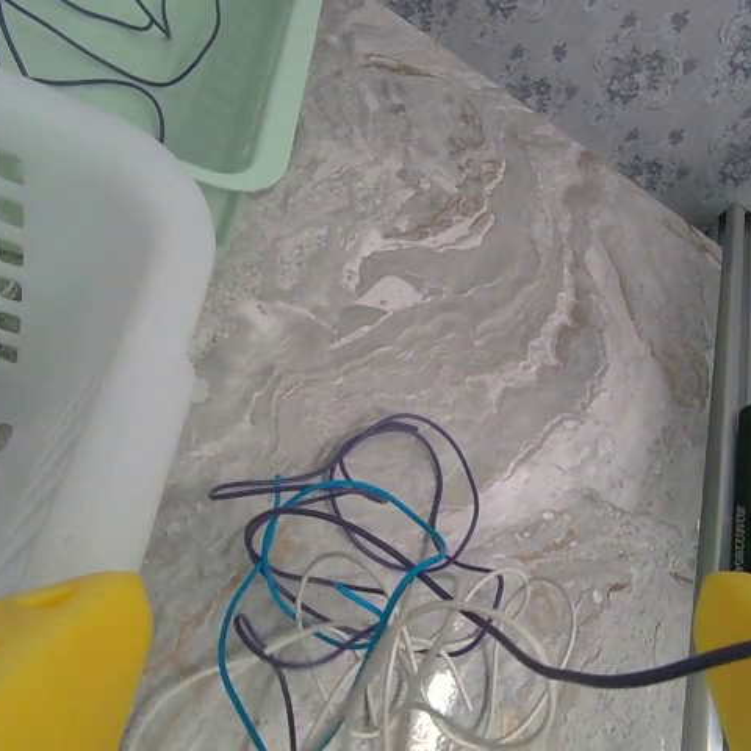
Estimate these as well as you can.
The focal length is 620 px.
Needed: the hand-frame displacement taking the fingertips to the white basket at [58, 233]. 10 centimeters left / 4 centimeters up / 9 centimeters forward
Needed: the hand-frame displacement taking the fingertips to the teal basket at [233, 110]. 10 centimeters left / 6 centimeters up / 27 centimeters forward
